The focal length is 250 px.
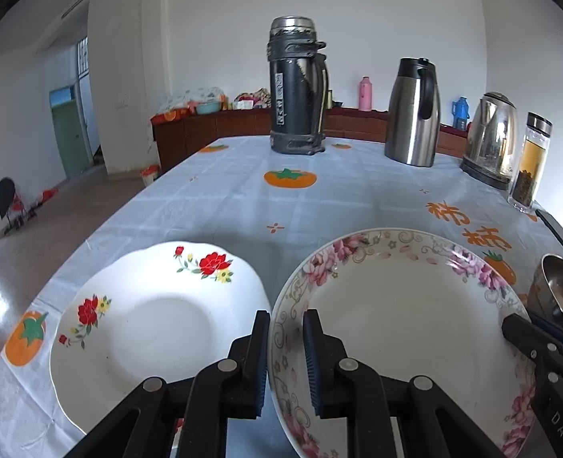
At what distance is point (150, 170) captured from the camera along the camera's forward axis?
270.5cm

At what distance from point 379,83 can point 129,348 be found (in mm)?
2692

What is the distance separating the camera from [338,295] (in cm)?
14.5

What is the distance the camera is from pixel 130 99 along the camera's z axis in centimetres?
253.6

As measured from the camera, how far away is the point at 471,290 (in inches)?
5.40

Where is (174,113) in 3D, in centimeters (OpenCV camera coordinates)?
(-109.9, -122.4, 218.7)

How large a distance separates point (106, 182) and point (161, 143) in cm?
177.9

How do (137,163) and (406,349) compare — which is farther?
(137,163)

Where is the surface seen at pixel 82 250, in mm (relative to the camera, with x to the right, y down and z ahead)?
(-285, 22, 265)

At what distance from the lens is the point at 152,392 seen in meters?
0.054

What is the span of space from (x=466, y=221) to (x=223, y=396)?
0.380m

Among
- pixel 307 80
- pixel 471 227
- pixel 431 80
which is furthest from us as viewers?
pixel 307 80

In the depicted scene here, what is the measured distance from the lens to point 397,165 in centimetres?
49.3

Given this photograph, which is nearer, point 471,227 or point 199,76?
point 471,227

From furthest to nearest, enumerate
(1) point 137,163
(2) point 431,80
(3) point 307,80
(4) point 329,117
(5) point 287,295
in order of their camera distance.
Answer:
(1) point 137,163 → (4) point 329,117 → (3) point 307,80 → (2) point 431,80 → (5) point 287,295

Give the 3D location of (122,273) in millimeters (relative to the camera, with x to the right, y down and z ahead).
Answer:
(-146, 37, 188)

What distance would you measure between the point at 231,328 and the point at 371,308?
0.314 feet

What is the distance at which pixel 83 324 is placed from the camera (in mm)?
142

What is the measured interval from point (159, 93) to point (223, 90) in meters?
0.875

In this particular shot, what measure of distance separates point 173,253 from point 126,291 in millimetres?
57

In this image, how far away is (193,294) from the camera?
0.619 feet

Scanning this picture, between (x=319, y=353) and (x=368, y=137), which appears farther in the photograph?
(x=368, y=137)

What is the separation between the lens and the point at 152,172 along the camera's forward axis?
8.863 feet
